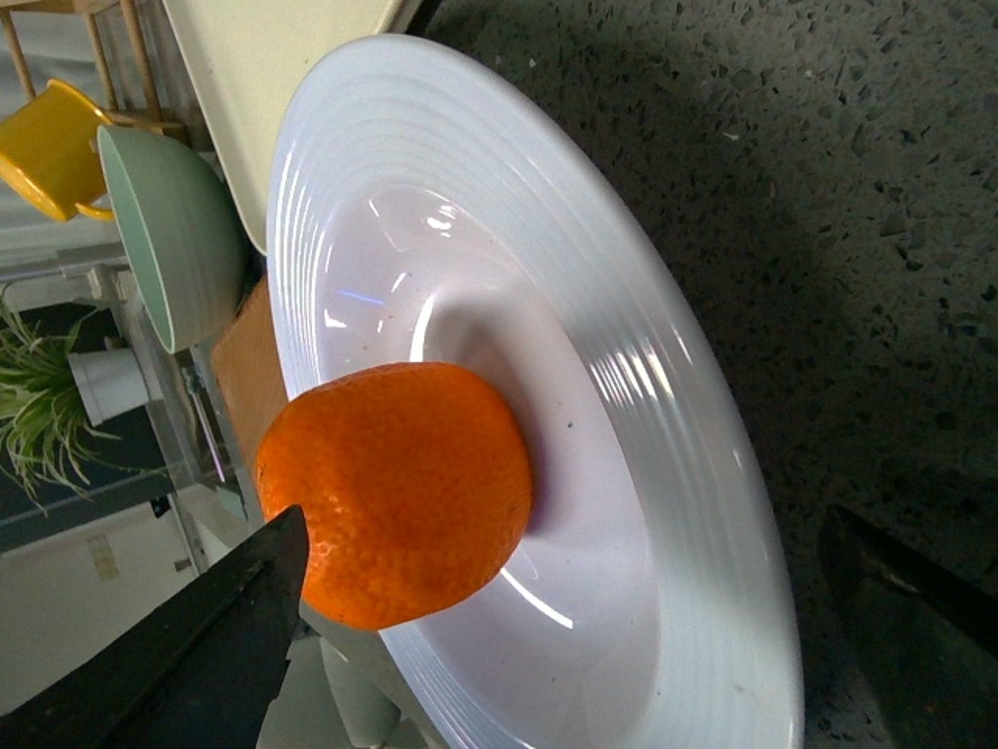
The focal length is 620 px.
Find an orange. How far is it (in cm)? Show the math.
Position in the image: (403, 464)
Edges: (355, 373), (443, 608)
Size in pixels = √((443 − 355)² + (608 − 373)²) = 251 px
Physical size ≈ 6.2 cm
Distance from the camera = focal length × physical size / size in pixels = 620 × 6.2 / 251 = 15.3 cm
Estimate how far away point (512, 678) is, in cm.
19.1
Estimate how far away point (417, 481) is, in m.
0.140
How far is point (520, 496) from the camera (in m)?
0.161
